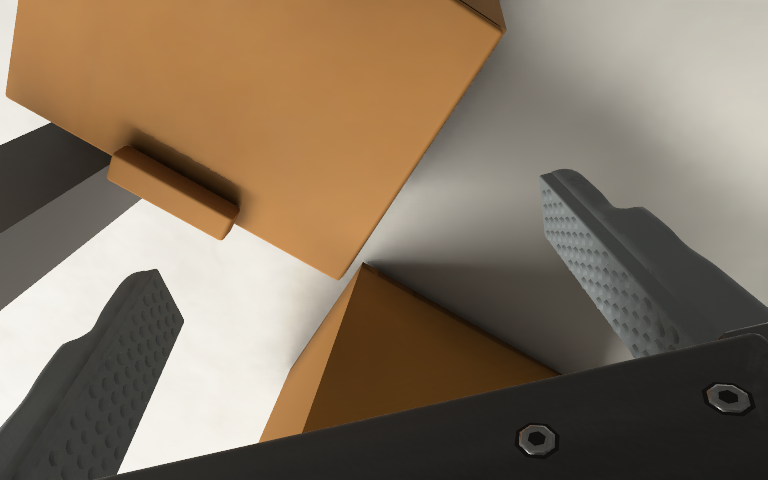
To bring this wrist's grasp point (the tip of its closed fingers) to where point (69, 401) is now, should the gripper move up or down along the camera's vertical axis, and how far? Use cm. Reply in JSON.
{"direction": "down", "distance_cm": 2.9}

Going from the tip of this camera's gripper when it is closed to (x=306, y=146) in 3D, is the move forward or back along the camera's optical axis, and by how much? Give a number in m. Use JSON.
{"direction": "forward", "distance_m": 0.078}

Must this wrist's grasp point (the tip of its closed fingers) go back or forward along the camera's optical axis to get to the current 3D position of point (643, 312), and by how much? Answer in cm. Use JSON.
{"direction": "back", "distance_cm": 5.6}

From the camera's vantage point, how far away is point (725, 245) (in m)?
0.345

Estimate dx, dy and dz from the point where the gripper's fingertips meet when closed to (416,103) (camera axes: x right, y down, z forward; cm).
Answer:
(2.2, -5.9, 6.1)

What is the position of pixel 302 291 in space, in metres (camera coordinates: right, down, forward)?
(-0.066, 0.041, 0.422)

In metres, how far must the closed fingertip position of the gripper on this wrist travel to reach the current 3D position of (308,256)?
0.111

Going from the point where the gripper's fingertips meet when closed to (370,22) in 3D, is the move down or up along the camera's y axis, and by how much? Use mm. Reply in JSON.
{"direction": "up", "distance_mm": 86}

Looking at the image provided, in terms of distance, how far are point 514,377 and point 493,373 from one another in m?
0.020

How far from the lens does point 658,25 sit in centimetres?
28.7

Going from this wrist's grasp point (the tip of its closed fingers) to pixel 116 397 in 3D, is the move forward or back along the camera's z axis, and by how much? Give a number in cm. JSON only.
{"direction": "back", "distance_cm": 3.6}

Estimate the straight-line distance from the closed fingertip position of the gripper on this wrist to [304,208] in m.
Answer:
0.100

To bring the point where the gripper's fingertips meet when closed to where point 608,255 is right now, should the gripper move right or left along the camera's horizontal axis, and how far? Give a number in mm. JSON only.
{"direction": "right", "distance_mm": 55}

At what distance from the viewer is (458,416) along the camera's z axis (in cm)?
6.2

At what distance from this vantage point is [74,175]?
0.271m

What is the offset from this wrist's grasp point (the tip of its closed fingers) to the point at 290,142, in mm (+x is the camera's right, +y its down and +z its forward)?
(-32, -46, 78)

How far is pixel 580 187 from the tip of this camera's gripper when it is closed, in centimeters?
6.4

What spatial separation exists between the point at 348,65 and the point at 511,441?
18.0 cm

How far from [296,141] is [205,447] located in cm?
43.7

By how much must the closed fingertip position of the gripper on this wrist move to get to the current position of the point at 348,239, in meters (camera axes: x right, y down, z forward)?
(-0.008, -0.003, 0.099)
